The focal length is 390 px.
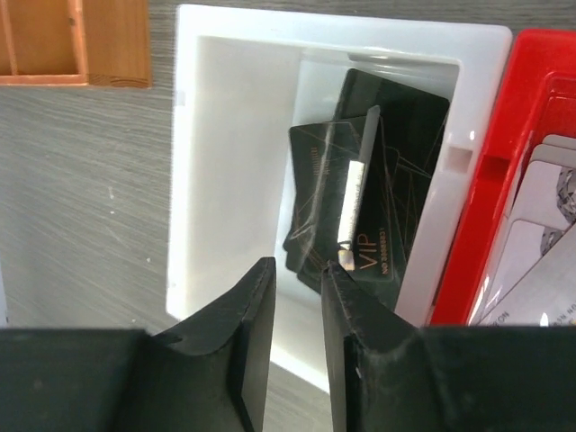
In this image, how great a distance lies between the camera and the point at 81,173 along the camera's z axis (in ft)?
1.17

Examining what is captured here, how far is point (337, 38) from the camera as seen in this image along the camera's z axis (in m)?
0.12

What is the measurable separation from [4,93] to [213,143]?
0.36m

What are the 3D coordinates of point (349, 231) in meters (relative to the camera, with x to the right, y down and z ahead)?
(0.033, 0.008, 0.208)

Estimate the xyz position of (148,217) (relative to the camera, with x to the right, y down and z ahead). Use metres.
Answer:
(-0.112, 0.001, 0.318)

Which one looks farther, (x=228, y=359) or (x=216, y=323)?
(x=216, y=323)

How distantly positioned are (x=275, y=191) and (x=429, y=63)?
120 mm

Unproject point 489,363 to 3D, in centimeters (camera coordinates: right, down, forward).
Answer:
(1.7, 1.2, 3.2)

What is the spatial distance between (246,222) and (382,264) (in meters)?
0.08

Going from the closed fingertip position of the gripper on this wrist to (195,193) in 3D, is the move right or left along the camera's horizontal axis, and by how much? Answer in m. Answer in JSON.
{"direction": "left", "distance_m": 0.044}

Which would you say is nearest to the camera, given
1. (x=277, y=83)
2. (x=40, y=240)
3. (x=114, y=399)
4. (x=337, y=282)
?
(x=114, y=399)

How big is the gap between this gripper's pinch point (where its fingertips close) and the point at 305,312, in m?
0.10

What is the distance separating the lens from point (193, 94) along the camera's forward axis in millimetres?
160

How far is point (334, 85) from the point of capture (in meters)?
0.20

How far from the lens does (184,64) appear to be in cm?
15.7

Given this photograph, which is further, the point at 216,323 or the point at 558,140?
the point at 558,140

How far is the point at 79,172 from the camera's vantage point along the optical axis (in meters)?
0.36

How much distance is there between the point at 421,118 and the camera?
179 millimetres

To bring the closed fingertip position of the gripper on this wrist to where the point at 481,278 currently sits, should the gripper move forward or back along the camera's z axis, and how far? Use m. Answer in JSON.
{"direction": "back", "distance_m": 0.037}

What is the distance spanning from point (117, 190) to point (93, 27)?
13.3 cm

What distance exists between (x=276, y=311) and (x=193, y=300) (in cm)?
5.9

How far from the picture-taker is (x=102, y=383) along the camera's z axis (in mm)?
32

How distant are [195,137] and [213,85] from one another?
0.02m

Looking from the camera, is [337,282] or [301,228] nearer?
[337,282]

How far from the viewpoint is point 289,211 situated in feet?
0.76

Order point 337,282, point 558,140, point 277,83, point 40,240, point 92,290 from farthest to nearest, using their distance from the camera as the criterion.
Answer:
point 40,240 → point 92,290 → point 277,83 → point 558,140 → point 337,282

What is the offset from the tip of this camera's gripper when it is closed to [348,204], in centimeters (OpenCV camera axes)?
(2.9, -2.6, 5.6)
